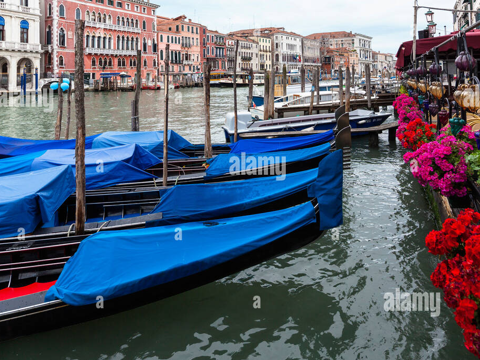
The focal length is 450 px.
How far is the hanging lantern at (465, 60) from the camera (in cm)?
380.3
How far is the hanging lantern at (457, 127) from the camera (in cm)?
411.7
